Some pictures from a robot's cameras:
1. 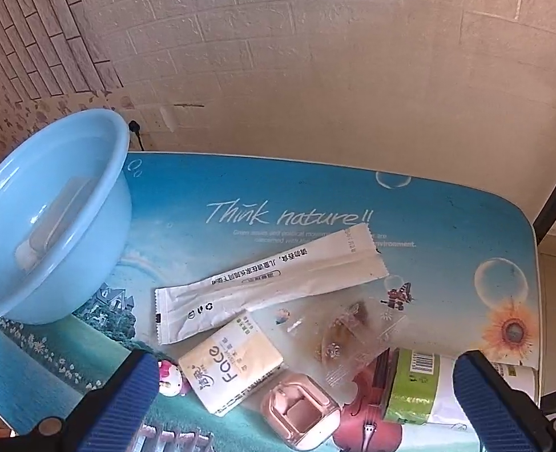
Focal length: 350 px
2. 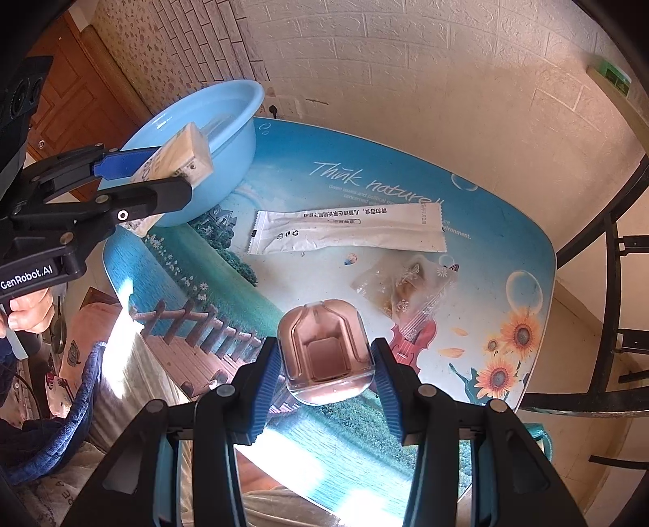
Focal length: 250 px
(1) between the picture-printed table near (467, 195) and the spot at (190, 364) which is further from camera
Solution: the picture-printed table near (467, 195)
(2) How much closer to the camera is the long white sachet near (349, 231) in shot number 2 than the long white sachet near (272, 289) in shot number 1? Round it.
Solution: 0.04 m
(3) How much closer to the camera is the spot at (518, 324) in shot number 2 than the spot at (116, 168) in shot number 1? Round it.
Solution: 0.08 m
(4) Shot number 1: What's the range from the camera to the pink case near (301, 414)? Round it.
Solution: 0.19 m
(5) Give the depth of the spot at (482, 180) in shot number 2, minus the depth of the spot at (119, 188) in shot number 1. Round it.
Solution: 0.26 m
